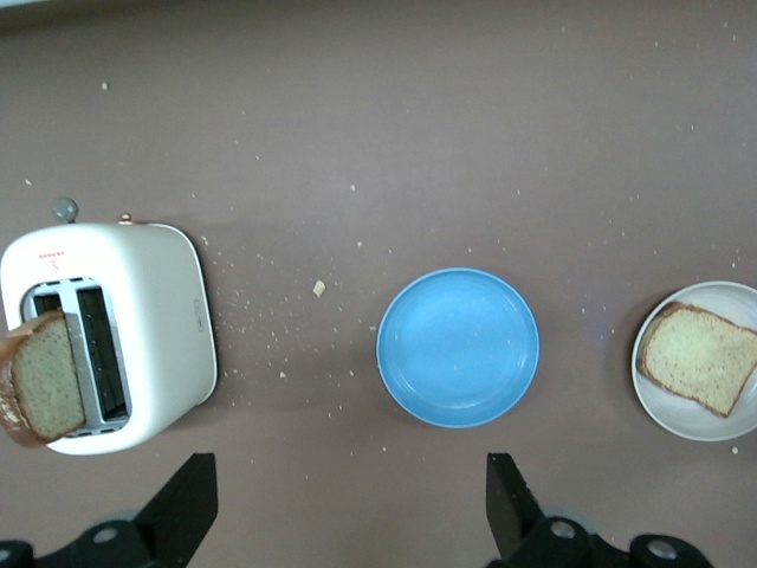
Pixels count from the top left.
**Question:** What's the approach-axis offset to the blue plate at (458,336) from the fingertips, in cm? Format: JSON
**Answer:** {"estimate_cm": 41}

**Question:** Which direction, up or down in its own view, must the hand go to point right at the toaster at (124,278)? Format: JSON
**Answer:** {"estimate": "up"}

**Question:** left or right for the toaster
Format: JSON
**Answer:** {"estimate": "left"}

